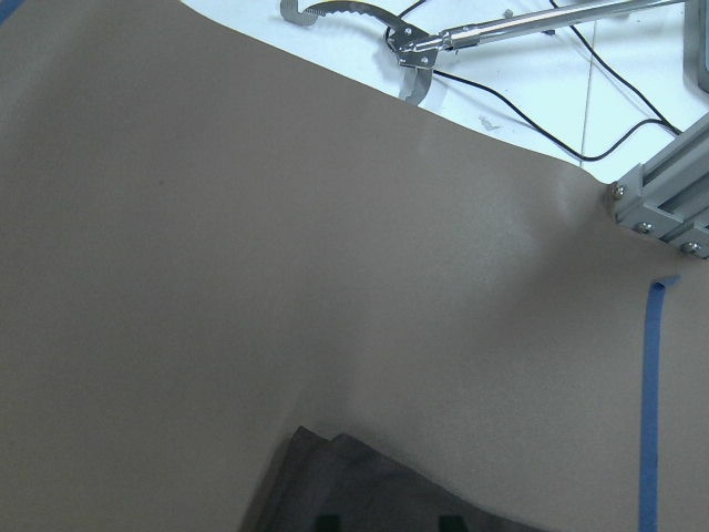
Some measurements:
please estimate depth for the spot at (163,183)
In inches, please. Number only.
10
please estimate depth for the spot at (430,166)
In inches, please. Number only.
12
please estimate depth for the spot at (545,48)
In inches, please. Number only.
22
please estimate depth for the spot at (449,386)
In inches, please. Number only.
10
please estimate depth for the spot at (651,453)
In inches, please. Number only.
10
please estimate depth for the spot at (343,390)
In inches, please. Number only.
9
